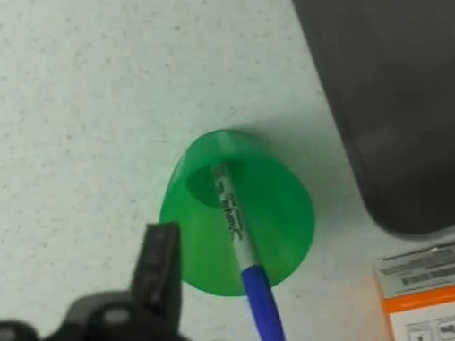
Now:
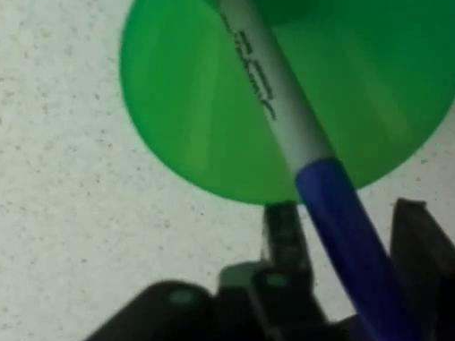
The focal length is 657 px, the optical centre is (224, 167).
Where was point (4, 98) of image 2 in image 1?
[51, 232]
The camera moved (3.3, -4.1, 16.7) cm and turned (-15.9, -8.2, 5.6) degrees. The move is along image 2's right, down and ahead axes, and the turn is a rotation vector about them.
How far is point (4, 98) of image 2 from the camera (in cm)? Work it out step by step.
Same point in image 1: (51, 232)
Lens distortion: small
Corrected for the turn = (51, 232) rotated by (15.9, 8.2, -5.6) degrees = (146, 61)
Disparity in x = 146 - 4 = 142 px
Pixels from centre = 146 - 224 = -78 px
Depth = (focal length * move right - pixels from centre * move ahead) / disparity = (657 * 3.3 - (-78) * 16.7) / 142 = (2168.1 - (-1302.6)) / 142 = 3470.7 / 142 = 24.4 cm
